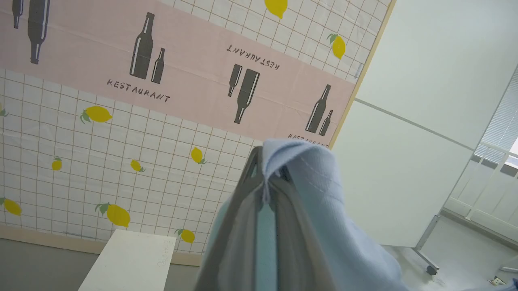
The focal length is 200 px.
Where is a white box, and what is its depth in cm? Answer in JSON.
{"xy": [129, 262], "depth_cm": 61.2}
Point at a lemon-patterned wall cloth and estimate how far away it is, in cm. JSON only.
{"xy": [122, 142], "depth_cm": 61.7}
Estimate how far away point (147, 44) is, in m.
0.55
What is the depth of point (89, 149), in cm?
60.3
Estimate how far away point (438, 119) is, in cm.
111.2
